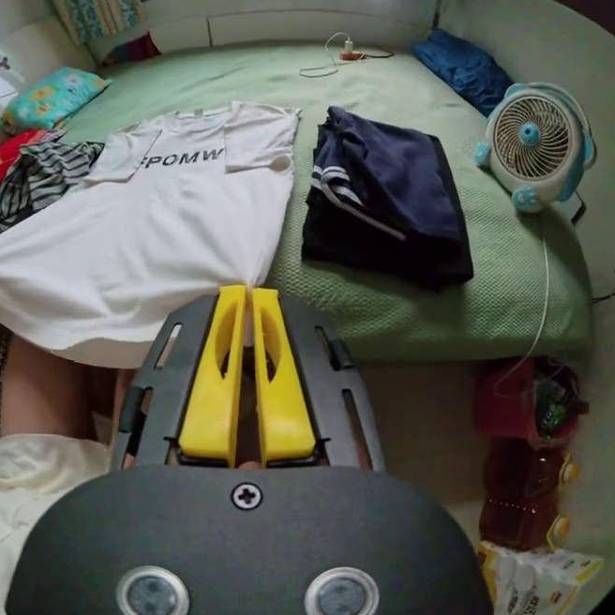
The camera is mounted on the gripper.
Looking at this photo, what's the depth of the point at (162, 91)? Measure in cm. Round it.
The point at (162, 91) sits about 64 cm away.

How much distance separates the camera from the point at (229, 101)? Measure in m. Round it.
0.58 m.

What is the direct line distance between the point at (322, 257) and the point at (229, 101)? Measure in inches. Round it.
Estimated: 23 in.

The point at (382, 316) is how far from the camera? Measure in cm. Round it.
Looks like 37 cm.

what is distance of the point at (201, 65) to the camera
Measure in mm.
Maybe 768 mm.

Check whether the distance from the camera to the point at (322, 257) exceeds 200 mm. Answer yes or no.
Yes.

